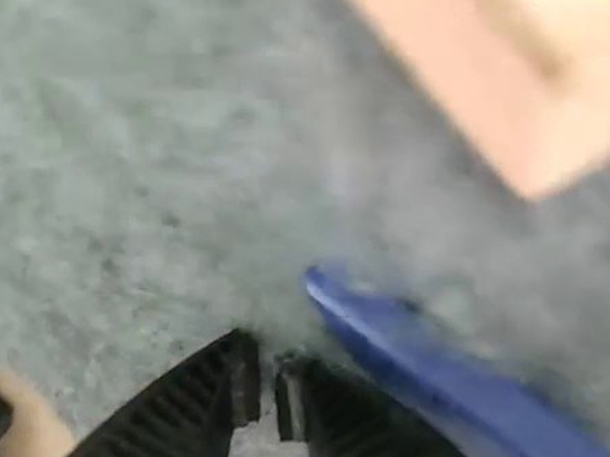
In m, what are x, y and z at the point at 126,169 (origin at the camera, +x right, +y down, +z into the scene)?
(-0.030, -0.010, 0.103)

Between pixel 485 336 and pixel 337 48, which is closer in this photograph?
pixel 337 48

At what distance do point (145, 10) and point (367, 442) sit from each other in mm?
73

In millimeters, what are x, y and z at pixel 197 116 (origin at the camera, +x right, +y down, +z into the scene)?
(-17, -17, 96)

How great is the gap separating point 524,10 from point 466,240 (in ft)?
0.120

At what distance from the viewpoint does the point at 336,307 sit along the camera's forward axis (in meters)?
0.108

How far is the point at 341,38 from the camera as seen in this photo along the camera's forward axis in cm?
8.8

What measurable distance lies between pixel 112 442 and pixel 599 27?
0.088 m

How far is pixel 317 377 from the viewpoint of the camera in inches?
4.51

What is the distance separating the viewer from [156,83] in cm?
9.4

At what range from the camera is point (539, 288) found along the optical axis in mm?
103

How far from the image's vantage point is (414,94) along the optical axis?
90mm

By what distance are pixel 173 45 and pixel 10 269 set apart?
5.7cm

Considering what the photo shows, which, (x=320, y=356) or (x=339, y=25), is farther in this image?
(x=320, y=356)

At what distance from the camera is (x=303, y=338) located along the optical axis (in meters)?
0.116

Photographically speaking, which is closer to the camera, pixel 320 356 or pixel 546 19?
pixel 546 19

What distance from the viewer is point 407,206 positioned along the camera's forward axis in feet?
0.327

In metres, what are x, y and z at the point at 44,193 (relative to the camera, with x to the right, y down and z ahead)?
(-0.045, -0.006, 0.107)

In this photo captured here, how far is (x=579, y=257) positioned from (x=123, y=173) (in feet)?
0.247

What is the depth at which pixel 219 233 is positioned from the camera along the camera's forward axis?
4.22 inches

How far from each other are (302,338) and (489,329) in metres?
0.034
